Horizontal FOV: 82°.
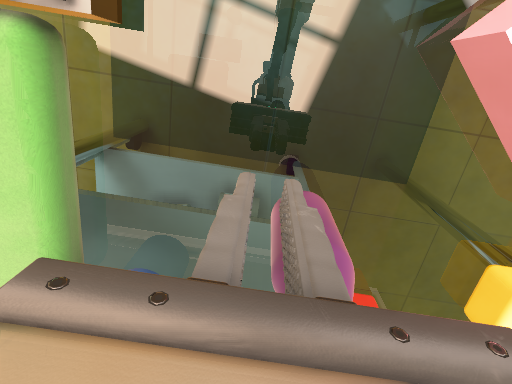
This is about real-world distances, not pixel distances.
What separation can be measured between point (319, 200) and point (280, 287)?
0.350ft

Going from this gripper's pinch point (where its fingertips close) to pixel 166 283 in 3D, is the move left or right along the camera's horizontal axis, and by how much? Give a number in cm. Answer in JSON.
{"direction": "left", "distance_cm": 3.1}

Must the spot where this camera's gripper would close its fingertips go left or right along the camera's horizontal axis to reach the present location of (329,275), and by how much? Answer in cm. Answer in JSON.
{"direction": "right", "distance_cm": 1.8}

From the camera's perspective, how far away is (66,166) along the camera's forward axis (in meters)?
0.26

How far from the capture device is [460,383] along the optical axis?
2.40 inches

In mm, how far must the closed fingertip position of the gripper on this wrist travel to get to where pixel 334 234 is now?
60

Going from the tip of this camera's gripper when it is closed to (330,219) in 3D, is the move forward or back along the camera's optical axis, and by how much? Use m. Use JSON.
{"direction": "forward", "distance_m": 0.036}

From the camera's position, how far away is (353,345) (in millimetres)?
65

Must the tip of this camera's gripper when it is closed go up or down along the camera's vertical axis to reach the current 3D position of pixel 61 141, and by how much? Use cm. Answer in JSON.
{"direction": "up", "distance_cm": 4.3}

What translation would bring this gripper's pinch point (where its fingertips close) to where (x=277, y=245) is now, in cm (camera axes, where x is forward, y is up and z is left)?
(1.2, -4.1, -0.8)

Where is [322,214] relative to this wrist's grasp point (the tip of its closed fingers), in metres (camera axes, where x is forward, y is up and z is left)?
(0.035, -0.019, -0.047)

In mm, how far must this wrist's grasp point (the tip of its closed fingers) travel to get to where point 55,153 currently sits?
186

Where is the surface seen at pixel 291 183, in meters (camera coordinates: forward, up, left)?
(0.193, 0.006, -0.023)

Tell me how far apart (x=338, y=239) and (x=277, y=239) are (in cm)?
4.6

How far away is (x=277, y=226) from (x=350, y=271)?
0.07m

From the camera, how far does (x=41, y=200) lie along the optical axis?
0.25 meters

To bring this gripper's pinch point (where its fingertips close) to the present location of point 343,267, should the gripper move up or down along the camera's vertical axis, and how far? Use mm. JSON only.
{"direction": "down", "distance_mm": 49}

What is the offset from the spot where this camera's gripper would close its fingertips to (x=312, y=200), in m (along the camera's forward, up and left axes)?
(0.057, -0.008, -0.043)

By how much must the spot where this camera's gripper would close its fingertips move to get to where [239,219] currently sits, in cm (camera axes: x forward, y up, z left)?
(-7.3, -1.3, 1.6)

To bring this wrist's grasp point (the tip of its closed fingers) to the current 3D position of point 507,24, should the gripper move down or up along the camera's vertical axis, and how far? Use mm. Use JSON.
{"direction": "up", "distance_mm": 106}
